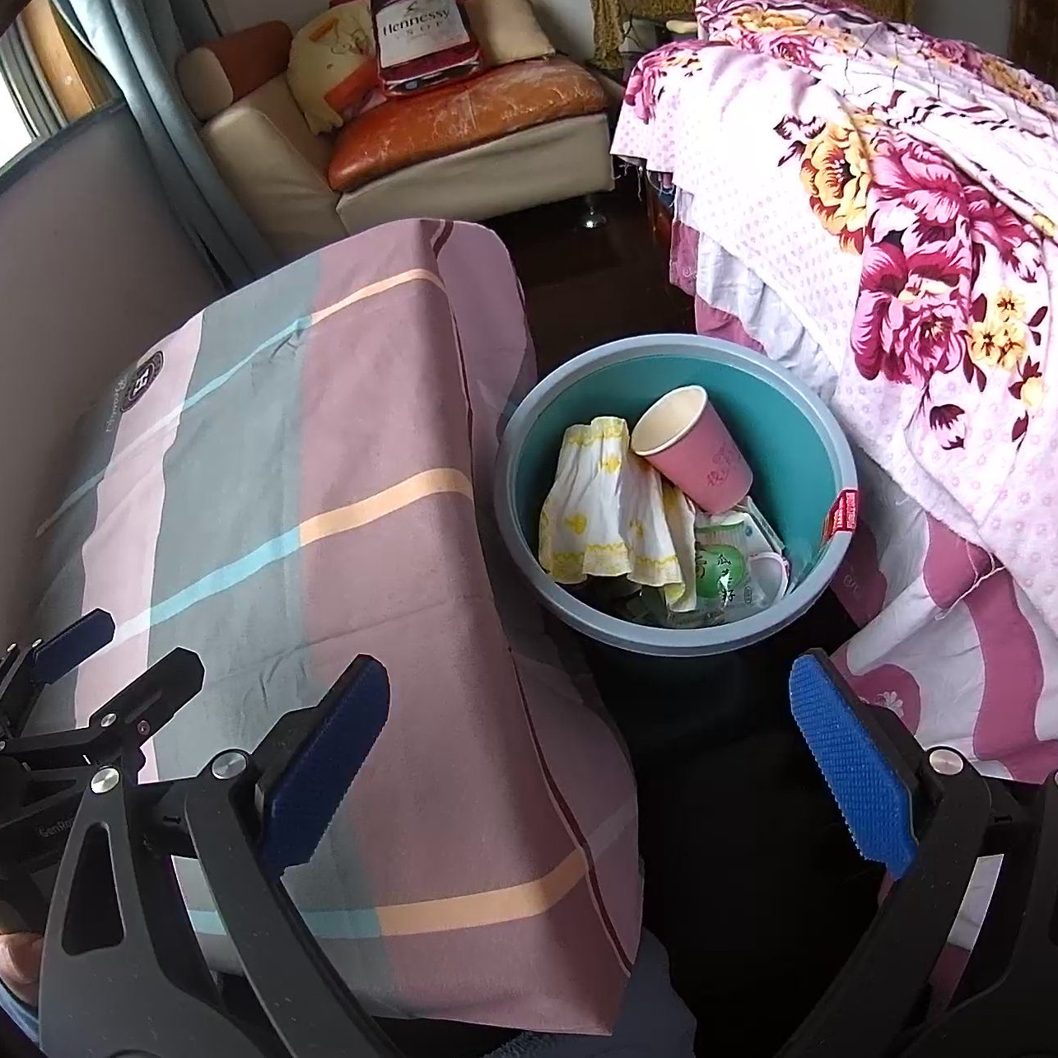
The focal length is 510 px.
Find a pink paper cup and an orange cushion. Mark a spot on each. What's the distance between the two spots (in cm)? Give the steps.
Pink paper cup: at (692, 456), depth ≈ 36.3 cm
Orange cushion: at (466, 101), depth ≈ 83.6 cm
Difference across the image ≈ 97.4 cm
Depth difference = 83.6 − 36.3 = 47.3 cm
Distance = √(difference across the image² + depth difference²) = √(97.4² + 47.3²) = 108.3 cm
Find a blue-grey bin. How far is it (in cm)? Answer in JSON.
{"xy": [841, 468], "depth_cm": 29.8}
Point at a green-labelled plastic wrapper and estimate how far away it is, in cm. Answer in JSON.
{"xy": [720, 576], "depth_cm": 34.8}
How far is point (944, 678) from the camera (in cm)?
32.3
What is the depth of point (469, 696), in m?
0.211
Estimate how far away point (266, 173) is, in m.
0.725
